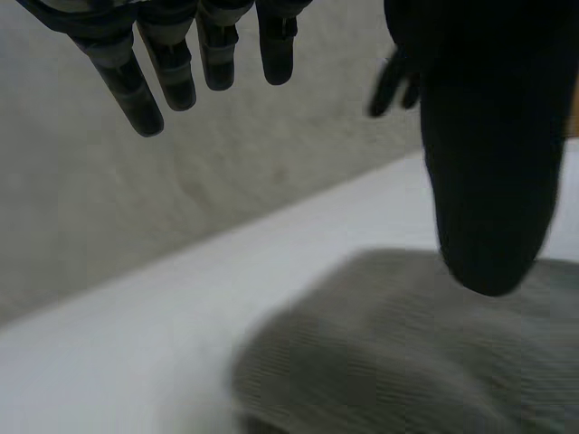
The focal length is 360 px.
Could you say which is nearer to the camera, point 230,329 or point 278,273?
point 230,329

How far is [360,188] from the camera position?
0.751 meters

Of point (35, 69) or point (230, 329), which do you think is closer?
point (230, 329)

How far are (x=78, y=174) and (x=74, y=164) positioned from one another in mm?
17

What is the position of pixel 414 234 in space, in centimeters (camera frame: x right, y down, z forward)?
(19.5, 2.3, 55.7)

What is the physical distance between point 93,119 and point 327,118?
0.441m

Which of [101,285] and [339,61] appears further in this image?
[339,61]

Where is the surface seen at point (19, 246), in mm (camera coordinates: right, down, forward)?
(-444, 43, 576)

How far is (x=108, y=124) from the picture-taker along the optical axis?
1.965ft

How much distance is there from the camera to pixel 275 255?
60.3cm

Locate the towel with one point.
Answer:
[407,352]

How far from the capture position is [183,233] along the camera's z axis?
2.207 feet

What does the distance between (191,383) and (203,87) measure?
495 mm

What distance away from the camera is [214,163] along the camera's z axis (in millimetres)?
677

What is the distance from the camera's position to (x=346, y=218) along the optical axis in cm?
65.2

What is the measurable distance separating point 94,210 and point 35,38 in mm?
278

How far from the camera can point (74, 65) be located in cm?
56.9

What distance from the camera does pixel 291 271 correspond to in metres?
0.550
